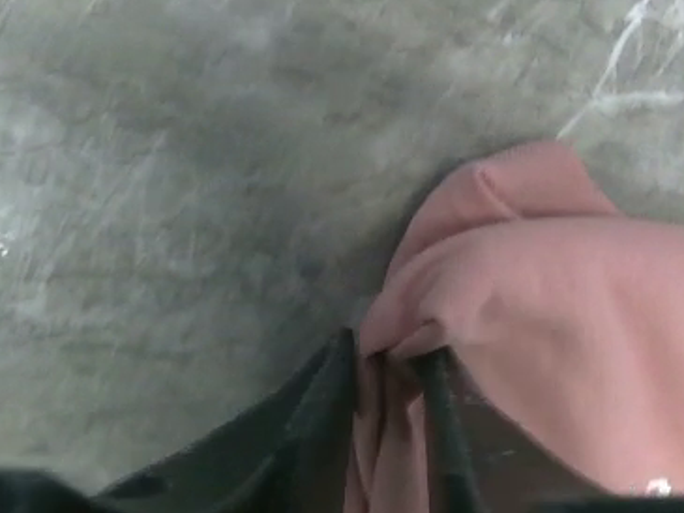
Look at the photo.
Relative to the camera, the spot at pixel [4, 397] sits at a depth of fifteen centimetres.
From the viewpoint of this photo, the spot at pixel [600, 238] is sixteen centimetres away.
From where the picture was taken, the spot at pixel [201, 206] is about fifteen centimetres away.
